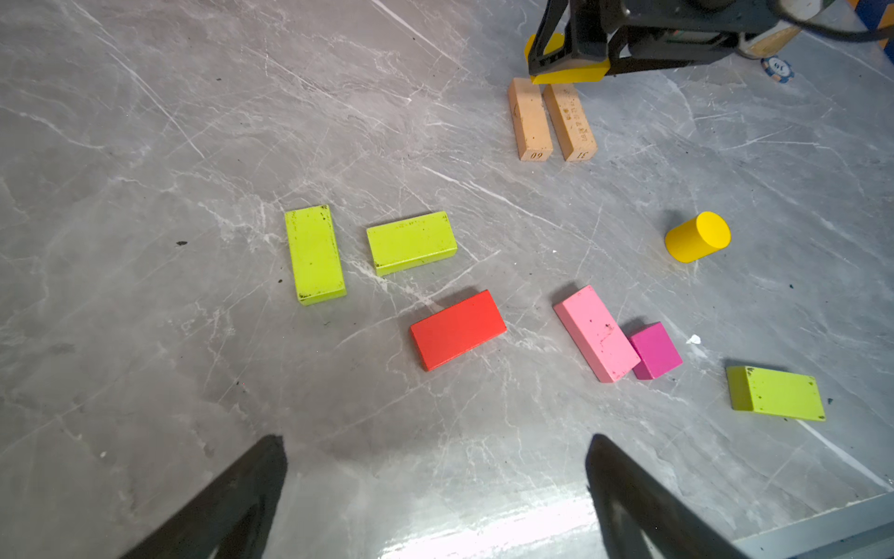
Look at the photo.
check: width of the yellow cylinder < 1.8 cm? No.
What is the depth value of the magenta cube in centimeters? The camera is 22.5 cm from the magenta cube.
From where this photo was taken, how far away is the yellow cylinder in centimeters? The depth is 24.6 cm.
